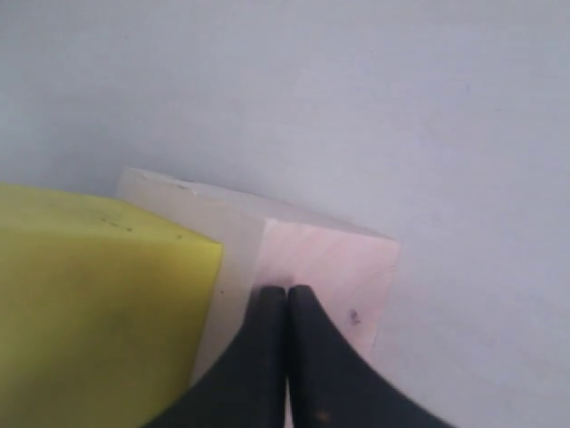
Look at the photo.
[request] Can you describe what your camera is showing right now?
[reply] I see a yellow block and a pale pinkish-white block side by side on a light surface, with the dark tip of what looks like my gripper at the bottom.
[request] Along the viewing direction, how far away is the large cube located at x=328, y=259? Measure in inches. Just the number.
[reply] 5.5
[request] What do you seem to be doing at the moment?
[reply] I seem to be handling or lining up blocks.
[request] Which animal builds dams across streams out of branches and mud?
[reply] Beavers build dams like that.
